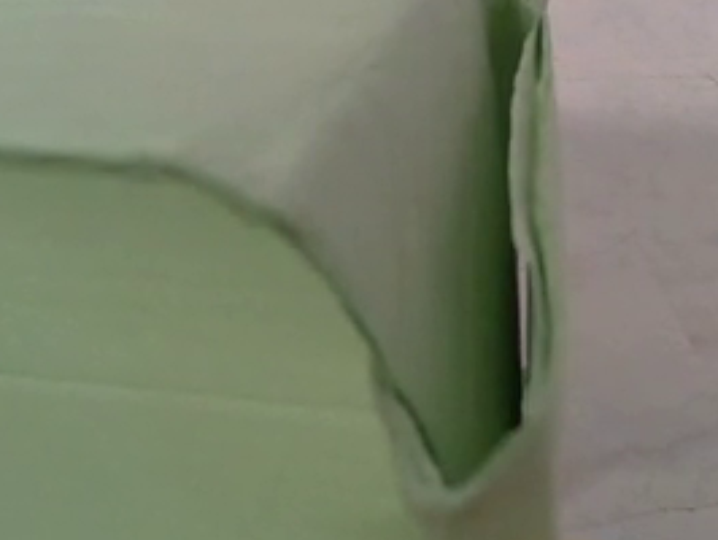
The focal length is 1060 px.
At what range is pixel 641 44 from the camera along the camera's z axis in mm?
324

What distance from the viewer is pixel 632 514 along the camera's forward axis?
0.775 ft

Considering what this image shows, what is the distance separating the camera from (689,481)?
237mm

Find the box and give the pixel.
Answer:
(481,233)

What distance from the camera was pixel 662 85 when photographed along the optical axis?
12.30 inches

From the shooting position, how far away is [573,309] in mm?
272

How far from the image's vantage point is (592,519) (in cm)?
23.7

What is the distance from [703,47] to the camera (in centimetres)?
31.8

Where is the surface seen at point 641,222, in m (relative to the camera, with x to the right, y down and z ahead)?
(0.077, -0.013, 0.283)

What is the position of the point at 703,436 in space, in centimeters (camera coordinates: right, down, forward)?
(8.1, 3.9, 24.3)

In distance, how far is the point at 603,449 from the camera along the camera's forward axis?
0.808 ft
